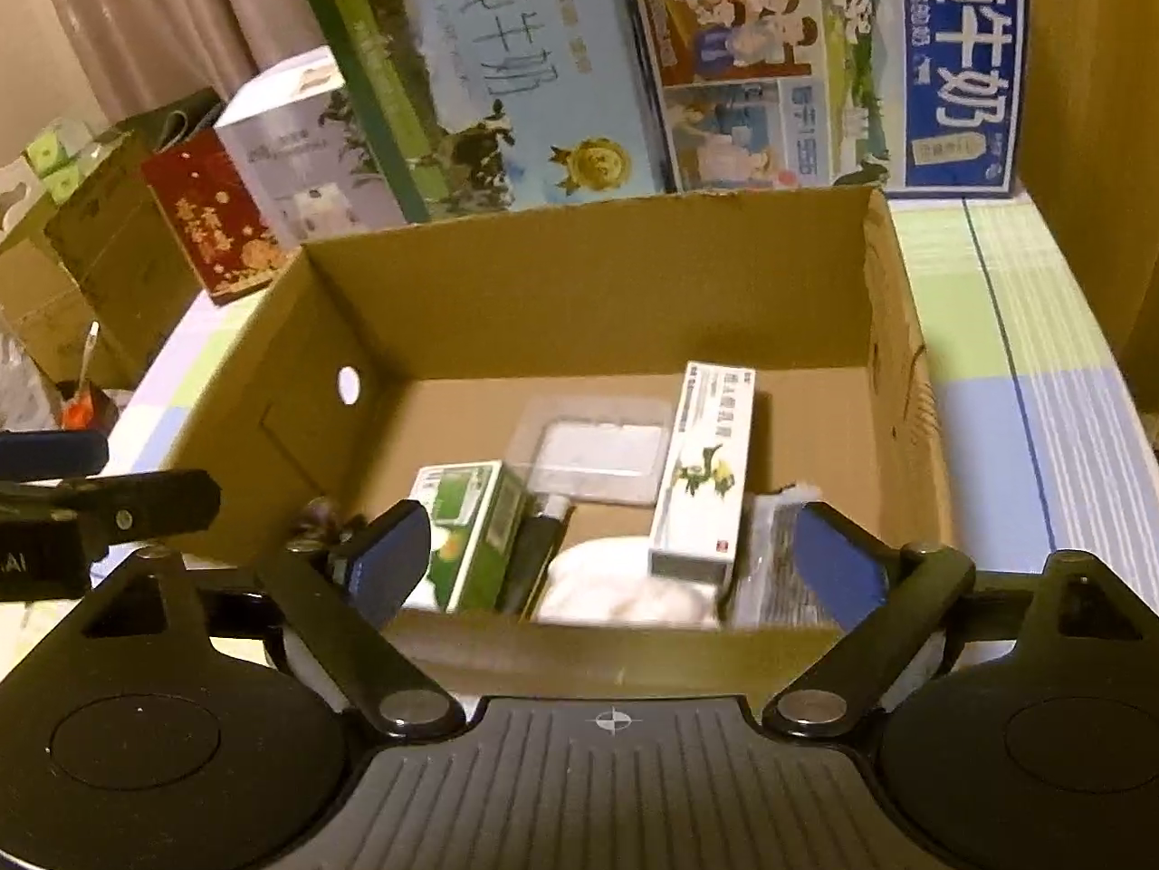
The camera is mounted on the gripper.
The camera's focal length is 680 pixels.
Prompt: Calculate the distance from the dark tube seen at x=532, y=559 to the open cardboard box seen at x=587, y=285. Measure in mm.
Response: 148 mm

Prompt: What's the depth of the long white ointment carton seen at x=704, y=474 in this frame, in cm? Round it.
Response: 31 cm

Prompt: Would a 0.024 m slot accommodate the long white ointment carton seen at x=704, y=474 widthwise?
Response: No

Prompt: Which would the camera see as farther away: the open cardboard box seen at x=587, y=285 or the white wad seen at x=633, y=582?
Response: The open cardboard box

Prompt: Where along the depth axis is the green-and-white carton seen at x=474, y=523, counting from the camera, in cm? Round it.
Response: 32 cm

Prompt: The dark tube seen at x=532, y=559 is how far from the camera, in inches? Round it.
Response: 13 in

